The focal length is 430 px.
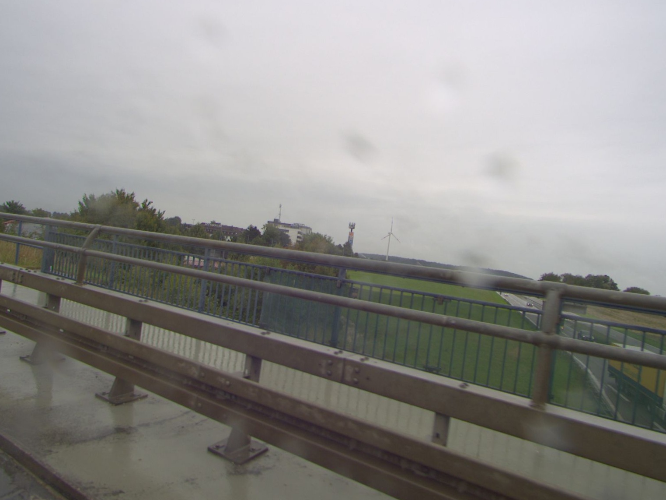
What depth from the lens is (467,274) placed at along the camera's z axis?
2388mm

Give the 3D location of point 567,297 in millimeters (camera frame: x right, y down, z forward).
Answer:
(37935, 7539, 71554)

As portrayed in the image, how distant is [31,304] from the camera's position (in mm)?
6762

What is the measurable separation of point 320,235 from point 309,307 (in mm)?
49098

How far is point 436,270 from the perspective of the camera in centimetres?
251

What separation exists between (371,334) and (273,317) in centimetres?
150

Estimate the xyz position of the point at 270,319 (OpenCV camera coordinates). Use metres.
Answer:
(-0.89, 0.95, 6.06)

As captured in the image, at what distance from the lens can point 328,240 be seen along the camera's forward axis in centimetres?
5359

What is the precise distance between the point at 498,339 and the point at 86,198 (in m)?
56.1

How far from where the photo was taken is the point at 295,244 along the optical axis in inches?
1990

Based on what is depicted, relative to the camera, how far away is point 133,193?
168ft

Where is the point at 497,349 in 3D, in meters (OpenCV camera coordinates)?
(1.74, 1.02, 4.64)

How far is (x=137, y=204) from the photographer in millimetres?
52122

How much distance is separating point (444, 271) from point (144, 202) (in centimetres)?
5616

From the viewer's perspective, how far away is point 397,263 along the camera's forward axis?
265 centimetres

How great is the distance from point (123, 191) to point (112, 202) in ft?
8.54

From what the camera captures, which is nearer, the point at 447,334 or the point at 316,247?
the point at 447,334

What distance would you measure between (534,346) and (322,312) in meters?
2.51

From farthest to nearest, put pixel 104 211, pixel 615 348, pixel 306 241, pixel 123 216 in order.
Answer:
pixel 306 241
pixel 104 211
pixel 123 216
pixel 615 348

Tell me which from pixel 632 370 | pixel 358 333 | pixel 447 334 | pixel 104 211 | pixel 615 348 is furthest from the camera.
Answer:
pixel 104 211

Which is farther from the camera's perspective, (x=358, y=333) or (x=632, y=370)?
(x=358, y=333)

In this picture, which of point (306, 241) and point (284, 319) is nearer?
point (284, 319)

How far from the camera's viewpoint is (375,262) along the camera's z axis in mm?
2674
